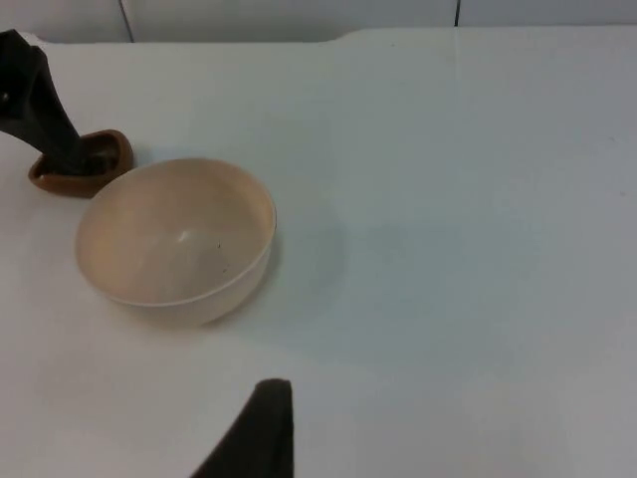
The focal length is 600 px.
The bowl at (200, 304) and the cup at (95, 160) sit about 242 millimetres from each other.
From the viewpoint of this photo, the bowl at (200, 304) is 406 millimetres away.
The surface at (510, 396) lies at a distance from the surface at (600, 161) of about 264 millimetres.
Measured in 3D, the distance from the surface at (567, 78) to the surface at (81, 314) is 529 millimetres.
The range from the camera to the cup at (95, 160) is 570 millimetres.
